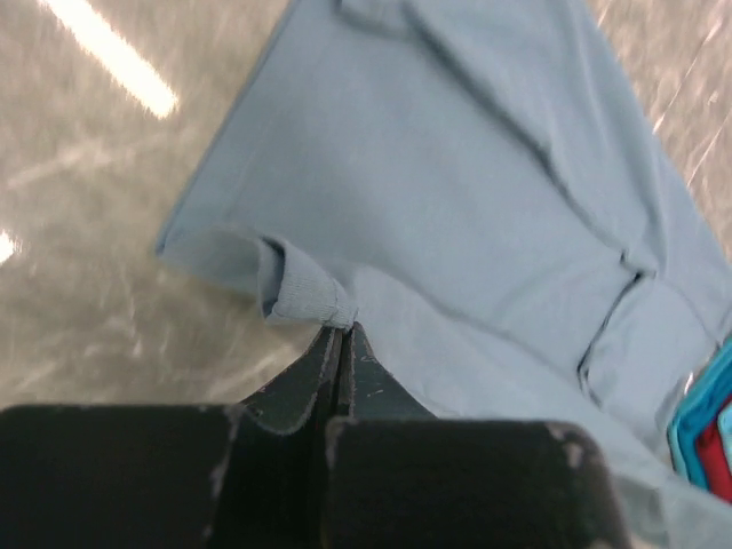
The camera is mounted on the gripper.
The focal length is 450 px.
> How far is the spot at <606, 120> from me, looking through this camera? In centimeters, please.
around 35.4 centimeters
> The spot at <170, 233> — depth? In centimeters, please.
around 21.2 centimeters
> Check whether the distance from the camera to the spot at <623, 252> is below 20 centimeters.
no
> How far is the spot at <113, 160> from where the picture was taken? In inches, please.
around 7.6 inches
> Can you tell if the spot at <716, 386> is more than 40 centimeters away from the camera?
yes
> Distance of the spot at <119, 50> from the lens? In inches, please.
around 7.2 inches
